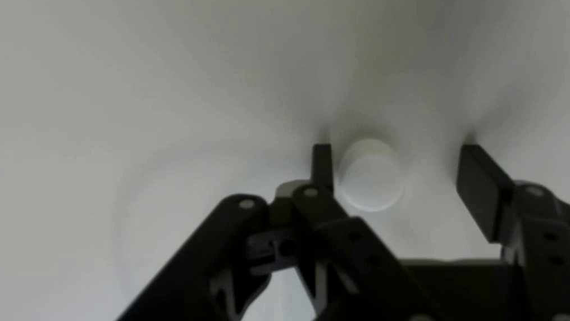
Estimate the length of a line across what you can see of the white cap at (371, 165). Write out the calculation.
True size ≈ 3.0 cm
Endpoints: (371, 138), (371, 211)
Apparent size = 211 − 138 = 73 px
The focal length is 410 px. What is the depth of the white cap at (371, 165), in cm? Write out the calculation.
Depth = focal length × true size ÷ apparent size = 410 × 3.0 ÷ 73 = 16.8 cm
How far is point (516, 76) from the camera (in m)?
0.153
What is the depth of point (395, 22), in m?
0.150
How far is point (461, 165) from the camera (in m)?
0.162
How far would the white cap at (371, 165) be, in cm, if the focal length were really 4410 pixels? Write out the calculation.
Depth = focal length × true size ÷ apparent size = 4410 × 3.0 ÷ 73 = 181.2 cm
